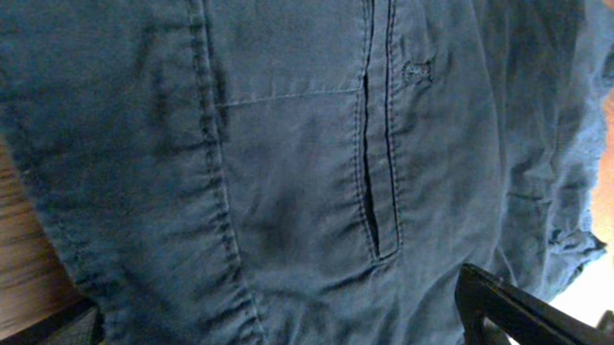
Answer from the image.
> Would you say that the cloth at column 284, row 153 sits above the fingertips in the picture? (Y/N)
Y
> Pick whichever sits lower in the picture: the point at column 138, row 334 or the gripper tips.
the point at column 138, row 334
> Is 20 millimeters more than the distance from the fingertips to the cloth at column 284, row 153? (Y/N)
N
